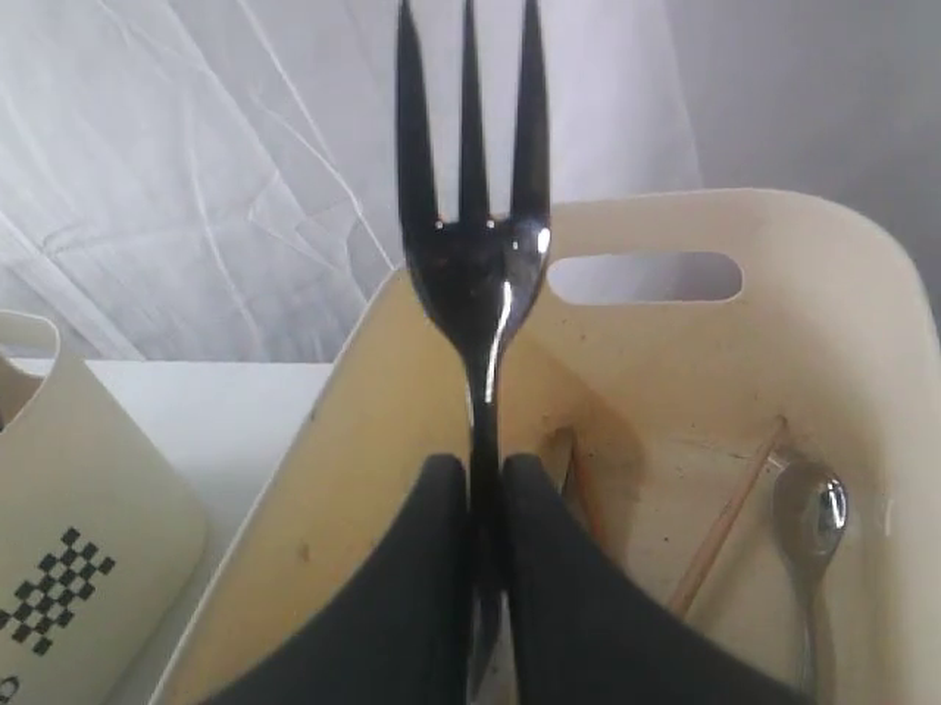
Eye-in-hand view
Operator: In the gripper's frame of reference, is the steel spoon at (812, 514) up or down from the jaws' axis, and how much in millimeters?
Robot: Looks like 112 millimetres down.
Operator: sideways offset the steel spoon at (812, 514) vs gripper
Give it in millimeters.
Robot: That's 146 millimetres right.
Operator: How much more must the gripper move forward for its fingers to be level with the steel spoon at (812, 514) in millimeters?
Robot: 157 millimetres along the approach axis.
